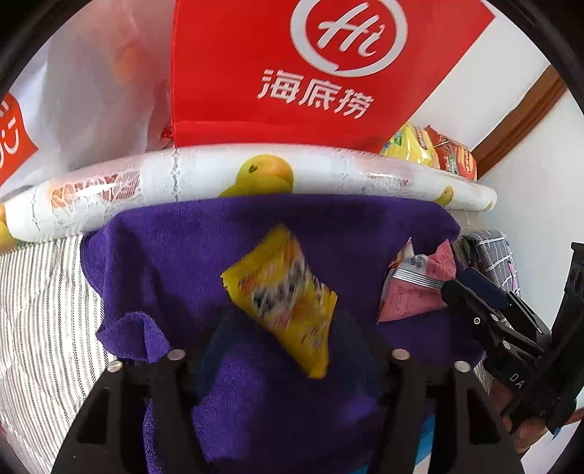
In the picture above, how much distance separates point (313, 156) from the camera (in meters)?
0.155

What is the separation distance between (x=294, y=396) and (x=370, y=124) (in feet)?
0.798

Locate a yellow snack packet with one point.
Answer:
(284,303)

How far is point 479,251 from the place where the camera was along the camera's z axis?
0.257 metres

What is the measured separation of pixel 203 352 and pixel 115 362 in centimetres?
3.9

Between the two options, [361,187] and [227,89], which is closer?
[227,89]

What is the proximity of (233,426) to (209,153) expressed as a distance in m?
0.182

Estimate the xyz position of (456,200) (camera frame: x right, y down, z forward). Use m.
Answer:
(0.253, -0.079, 0.260)

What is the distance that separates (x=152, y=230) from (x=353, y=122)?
191 mm

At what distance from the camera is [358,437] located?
126 millimetres

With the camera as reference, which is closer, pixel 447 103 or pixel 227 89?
pixel 227 89

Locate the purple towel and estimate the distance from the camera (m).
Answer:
(219, 237), 0.153 m

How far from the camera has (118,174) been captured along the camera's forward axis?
10.5cm

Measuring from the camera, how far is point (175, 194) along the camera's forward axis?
0.127 m

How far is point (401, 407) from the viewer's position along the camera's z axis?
48mm

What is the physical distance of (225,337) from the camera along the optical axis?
0.317 feet

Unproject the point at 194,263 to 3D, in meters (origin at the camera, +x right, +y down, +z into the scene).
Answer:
(-0.065, 0.007, 0.147)

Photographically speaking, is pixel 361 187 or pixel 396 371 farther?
pixel 361 187

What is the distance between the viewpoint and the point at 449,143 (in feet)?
1.021
